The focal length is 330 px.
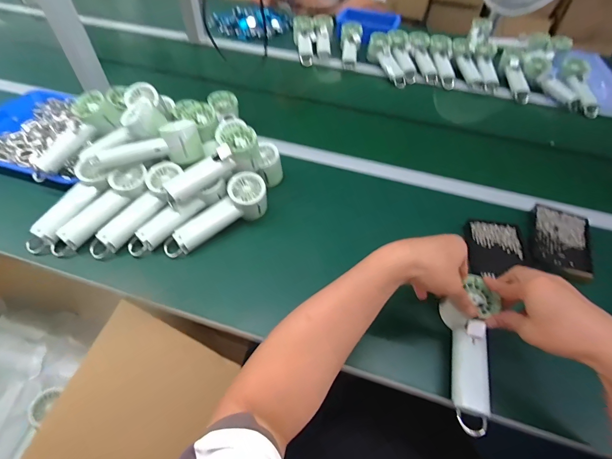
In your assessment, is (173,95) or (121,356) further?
(173,95)

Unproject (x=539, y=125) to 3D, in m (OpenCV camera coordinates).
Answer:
(0.660, -0.293, 0.931)

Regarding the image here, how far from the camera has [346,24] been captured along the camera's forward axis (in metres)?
1.07

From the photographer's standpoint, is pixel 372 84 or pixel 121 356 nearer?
pixel 121 356

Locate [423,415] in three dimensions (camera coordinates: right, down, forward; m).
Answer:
(0.190, 0.302, 0.535)

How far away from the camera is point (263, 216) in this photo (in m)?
0.59

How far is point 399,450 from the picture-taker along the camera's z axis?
53.1 cm

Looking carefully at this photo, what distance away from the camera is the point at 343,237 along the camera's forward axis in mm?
547

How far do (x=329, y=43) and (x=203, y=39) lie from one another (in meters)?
0.41

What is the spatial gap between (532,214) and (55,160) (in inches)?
35.15

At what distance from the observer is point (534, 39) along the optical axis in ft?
3.62

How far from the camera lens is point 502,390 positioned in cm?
45.5

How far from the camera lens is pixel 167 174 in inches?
22.91

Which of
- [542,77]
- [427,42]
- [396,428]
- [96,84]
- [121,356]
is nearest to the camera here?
[121,356]

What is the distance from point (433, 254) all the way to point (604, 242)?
1.444 feet

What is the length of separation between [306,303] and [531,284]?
253 millimetres

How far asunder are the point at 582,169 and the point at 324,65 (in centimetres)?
75.5

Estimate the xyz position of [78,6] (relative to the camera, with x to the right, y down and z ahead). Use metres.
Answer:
(-1.135, -1.112, 1.643)

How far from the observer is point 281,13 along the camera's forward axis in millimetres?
1224

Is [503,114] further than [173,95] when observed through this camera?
No

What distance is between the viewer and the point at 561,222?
23.35 inches

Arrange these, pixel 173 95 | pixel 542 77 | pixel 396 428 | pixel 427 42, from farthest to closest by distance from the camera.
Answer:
pixel 173 95
pixel 427 42
pixel 542 77
pixel 396 428

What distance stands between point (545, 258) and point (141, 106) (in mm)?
753
